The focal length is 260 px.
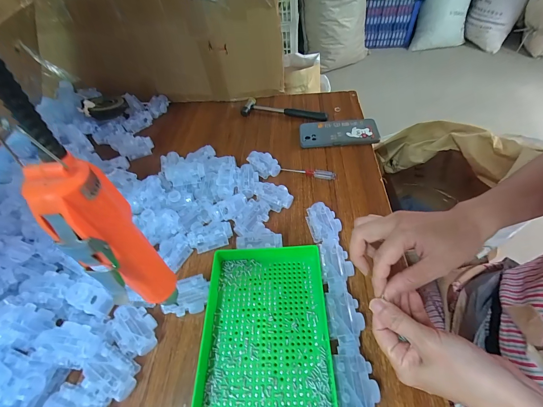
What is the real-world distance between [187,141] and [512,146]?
71.3 centimetres

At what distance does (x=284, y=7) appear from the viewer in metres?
1.626

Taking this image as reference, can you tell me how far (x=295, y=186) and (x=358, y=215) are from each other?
0.122m

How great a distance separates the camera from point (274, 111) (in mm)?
622

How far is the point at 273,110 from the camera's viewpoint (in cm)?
61.9

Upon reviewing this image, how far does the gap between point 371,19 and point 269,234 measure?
2.662 m

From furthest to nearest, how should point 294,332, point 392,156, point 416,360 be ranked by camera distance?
point 392,156 → point 294,332 → point 416,360

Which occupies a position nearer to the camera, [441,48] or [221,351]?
[221,351]

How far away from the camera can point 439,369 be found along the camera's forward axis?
213mm

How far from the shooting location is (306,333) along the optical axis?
0.317 m

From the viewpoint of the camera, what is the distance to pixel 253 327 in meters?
0.327

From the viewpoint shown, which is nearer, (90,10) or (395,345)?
(395,345)

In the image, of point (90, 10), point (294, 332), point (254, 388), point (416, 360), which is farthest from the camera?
point (90, 10)

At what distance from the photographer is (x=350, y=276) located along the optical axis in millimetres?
360

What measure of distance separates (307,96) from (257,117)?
149mm

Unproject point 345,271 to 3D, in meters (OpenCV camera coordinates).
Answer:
(0.101, 0.094, 0.360)

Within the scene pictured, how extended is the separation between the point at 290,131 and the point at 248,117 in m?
0.113

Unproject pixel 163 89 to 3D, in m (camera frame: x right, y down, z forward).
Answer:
(-0.266, -0.282, 0.645)

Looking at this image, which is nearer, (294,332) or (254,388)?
(254,388)

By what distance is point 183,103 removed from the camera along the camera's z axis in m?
0.683

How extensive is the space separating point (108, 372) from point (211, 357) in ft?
0.376

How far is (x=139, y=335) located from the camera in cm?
32.2

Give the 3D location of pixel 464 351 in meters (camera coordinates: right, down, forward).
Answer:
(0.158, 0.121, 0.214)
